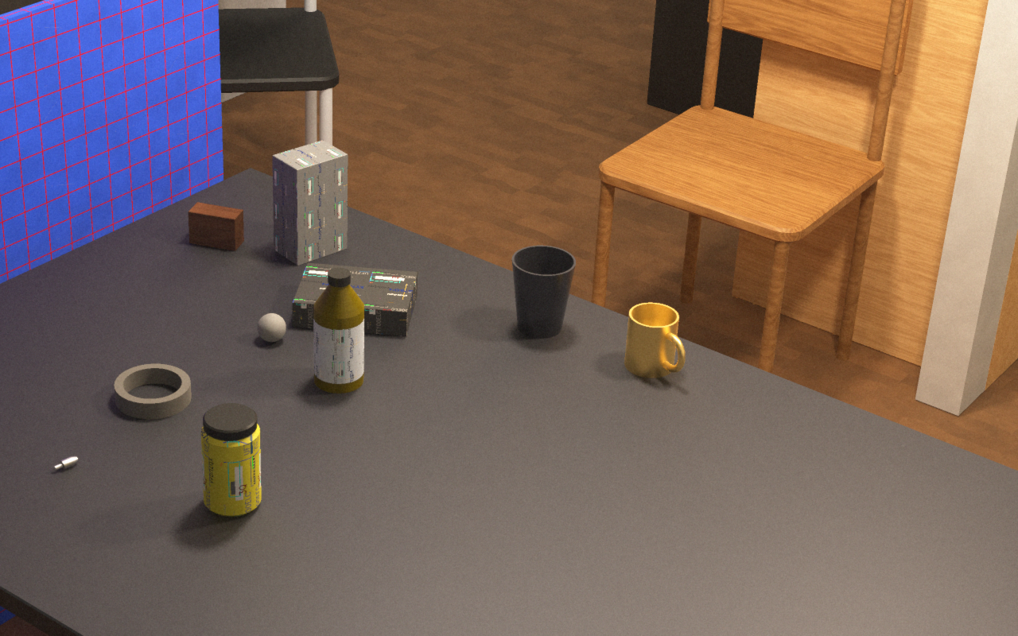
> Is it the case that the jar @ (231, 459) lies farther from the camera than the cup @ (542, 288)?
No.
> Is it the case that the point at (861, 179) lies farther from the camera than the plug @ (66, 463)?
Yes.
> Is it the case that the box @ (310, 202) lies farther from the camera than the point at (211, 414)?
Yes.
